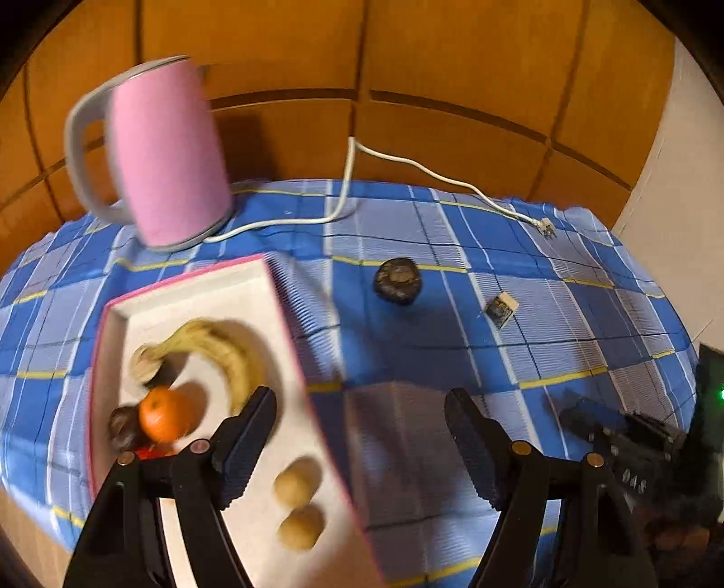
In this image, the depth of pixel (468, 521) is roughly 14.2 cm.
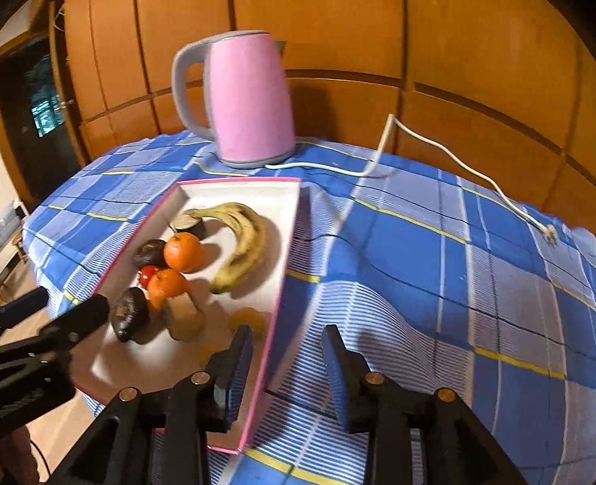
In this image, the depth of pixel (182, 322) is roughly 15.8 cm.
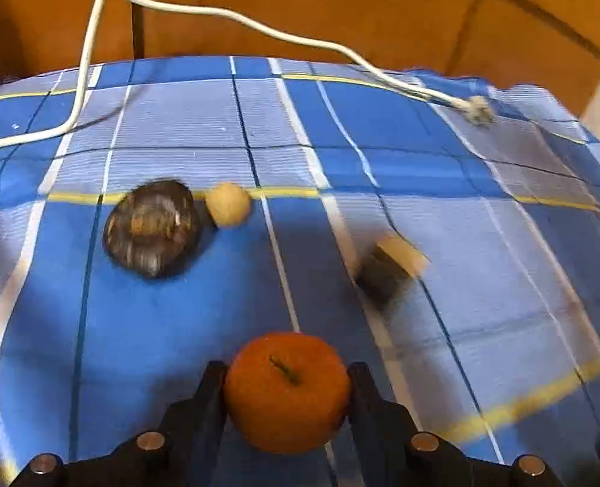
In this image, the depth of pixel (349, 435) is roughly 13.0 cm.
